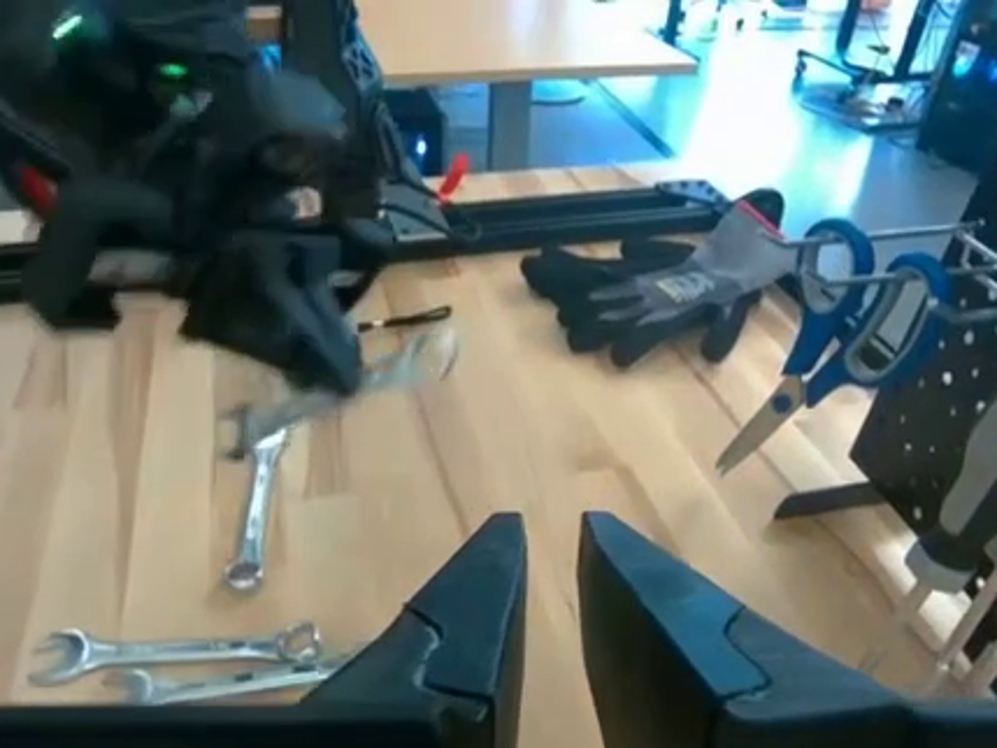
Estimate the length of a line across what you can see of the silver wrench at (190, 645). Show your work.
Real span ≈ 12.7 cm
Edge pixels: (59, 657), (319, 635)
Apparent span = √((319 − 59)² + (657 − 635)²) = 261 px
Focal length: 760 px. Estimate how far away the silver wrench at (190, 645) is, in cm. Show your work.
Depth = focal length × real span / apparent span = 760 × 12.7 / 261 = 37.0 cm
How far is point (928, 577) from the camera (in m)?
0.272
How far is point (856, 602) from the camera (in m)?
0.420
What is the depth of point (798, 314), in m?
0.652
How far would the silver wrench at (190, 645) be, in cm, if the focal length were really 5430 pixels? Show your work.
Depth = focal length × real span / apparent span = 5430 × 12.7 / 261 = 264.2 cm
